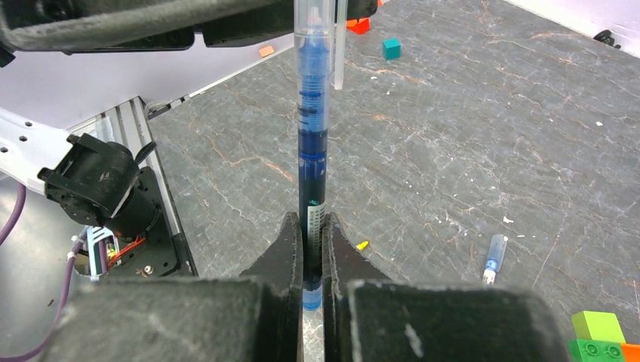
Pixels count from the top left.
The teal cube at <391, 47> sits 22.1 inches from the camera.
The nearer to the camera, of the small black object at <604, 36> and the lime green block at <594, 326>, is the lime green block.
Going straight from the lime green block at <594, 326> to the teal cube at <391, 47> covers 18.4 inches.
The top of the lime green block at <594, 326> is 1.0 inches above the work surface.
